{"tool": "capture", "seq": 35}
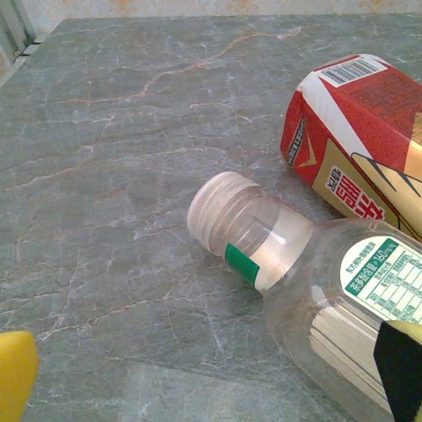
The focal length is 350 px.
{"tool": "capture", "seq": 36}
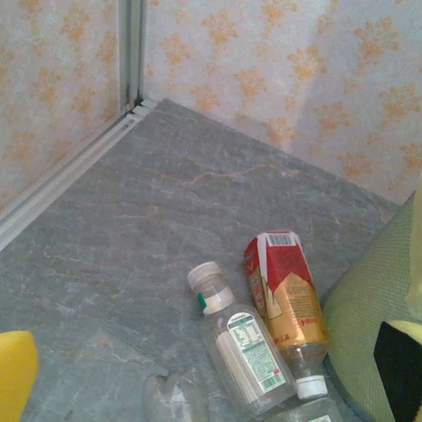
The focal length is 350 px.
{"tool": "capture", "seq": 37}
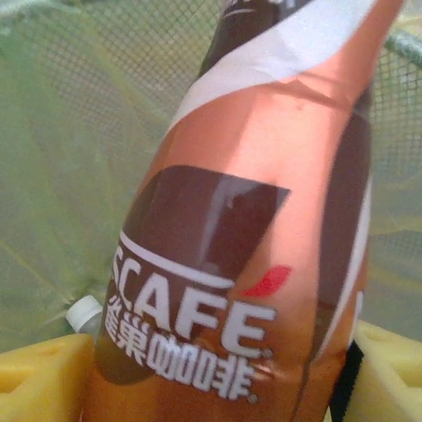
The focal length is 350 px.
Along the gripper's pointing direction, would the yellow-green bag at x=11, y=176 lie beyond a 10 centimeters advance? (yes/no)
No
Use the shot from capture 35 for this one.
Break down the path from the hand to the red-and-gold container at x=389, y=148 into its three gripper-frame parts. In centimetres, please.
8.3 centimeters right / 3.0 centimeters up / 8.3 centimeters forward
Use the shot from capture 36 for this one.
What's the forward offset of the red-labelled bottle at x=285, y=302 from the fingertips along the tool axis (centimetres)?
22.6 centimeters
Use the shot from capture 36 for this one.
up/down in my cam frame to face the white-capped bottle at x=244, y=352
Down
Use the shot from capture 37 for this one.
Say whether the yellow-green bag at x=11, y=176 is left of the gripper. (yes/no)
Yes
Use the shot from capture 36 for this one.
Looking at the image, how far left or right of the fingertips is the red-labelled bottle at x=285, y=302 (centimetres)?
8.7 centimeters right
